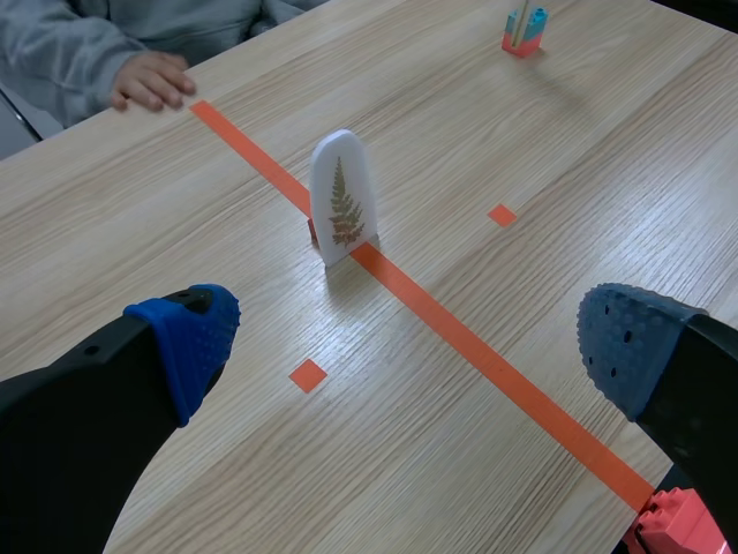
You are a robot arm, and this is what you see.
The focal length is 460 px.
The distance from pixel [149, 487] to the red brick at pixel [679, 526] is 0.316 meters.
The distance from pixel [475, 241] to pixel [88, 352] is 0.339 meters.
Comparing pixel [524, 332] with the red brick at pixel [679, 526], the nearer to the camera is the red brick at pixel [679, 526].
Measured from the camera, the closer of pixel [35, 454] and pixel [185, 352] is pixel [35, 454].
